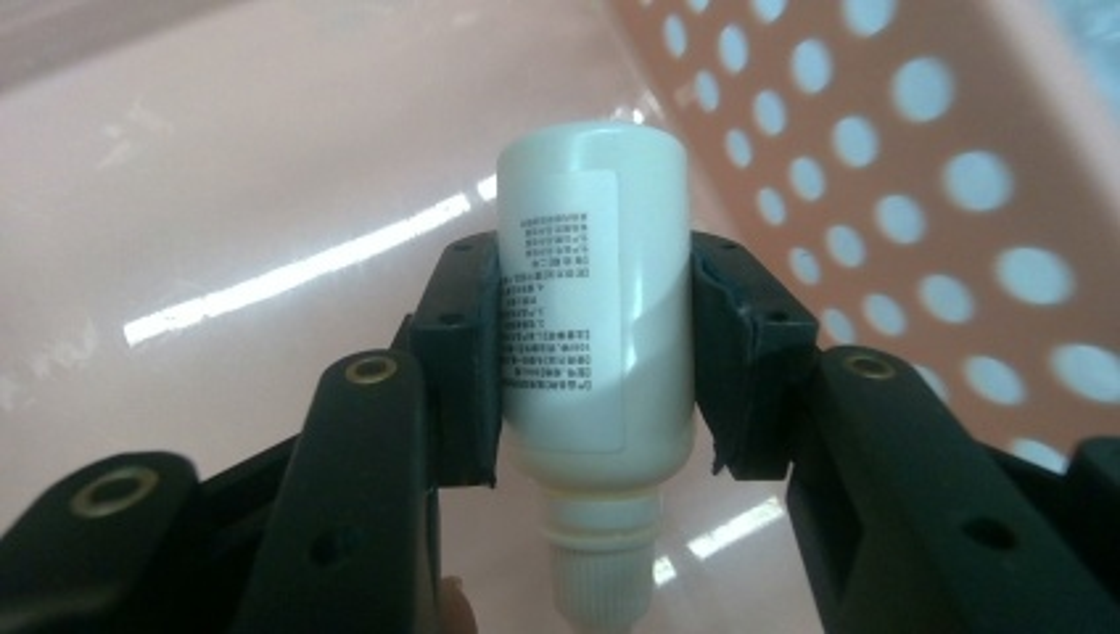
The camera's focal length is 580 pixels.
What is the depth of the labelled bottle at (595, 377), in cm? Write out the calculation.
Real size ≈ 3.2 cm
Edge pixels: (506, 379), (693, 375)
Size in the image = √((693 - 506)² + (379 - 375)²) = 187 px
Distance from the camera = focal length · real size / size in the image = 580 · 3.2 / 187 = 9.9 cm
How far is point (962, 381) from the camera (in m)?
0.10
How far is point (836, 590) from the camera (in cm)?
6.8
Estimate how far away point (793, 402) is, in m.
0.08
